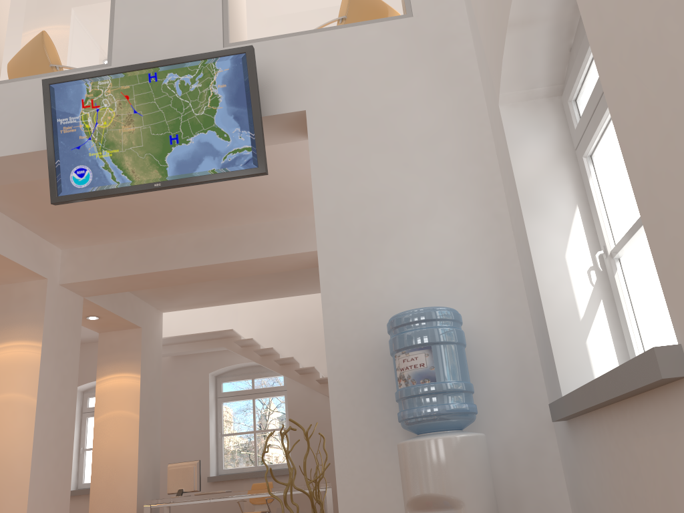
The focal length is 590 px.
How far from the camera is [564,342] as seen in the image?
2.81m

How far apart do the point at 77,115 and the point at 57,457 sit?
3.81 m

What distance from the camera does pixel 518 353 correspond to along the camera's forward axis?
311 centimetres

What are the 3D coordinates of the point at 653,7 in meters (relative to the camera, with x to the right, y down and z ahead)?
(0.74, -0.59, 1.41)

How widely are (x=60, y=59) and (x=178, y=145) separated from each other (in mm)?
1348

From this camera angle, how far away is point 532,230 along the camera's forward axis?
3.02 meters

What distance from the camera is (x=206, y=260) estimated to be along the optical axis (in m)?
6.23

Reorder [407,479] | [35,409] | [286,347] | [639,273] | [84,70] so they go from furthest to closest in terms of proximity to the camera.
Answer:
[286,347]
[35,409]
[84,70]
[639,273]
[407,479]

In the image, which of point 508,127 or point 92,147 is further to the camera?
point 92,147

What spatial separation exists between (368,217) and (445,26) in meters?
1.44

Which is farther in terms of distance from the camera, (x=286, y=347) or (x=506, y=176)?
(x=286, y=347)

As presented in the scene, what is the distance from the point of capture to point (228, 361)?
991cm

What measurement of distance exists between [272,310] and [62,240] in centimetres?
437

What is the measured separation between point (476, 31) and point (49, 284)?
4.93 m

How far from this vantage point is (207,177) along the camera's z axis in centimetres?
364

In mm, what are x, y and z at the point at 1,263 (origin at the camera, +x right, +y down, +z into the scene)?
(-3261, 67, 5676)

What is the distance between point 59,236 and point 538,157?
5.00m

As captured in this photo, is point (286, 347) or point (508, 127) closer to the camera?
point (508, 127)

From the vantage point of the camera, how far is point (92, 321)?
25.4 feet

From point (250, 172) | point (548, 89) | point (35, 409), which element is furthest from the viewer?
point (35, 409)

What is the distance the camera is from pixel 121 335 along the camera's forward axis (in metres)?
8.24

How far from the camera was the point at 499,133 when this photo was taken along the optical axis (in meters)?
3.36

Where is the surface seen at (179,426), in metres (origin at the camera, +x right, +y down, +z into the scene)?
(-2.65, 2.77, 9.63)
